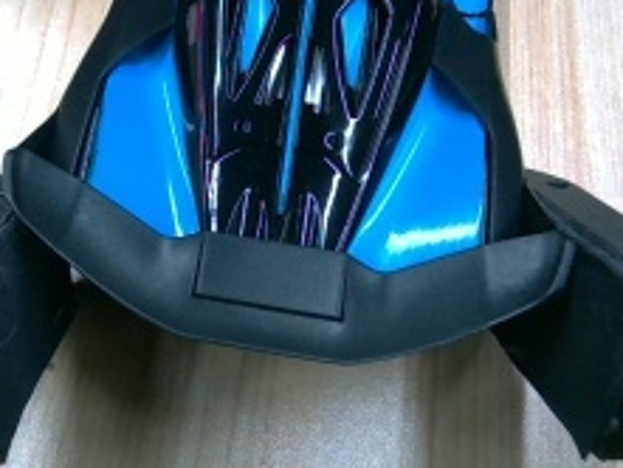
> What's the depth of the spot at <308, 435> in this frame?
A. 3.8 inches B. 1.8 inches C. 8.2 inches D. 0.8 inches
A
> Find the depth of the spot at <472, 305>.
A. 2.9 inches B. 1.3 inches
A
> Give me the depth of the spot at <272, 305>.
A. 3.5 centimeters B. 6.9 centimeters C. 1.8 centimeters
B
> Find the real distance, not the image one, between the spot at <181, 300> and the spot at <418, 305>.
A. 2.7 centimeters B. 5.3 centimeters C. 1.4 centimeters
A
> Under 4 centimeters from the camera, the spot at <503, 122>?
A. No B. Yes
A
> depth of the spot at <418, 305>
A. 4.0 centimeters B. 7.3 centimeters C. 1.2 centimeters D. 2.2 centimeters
B
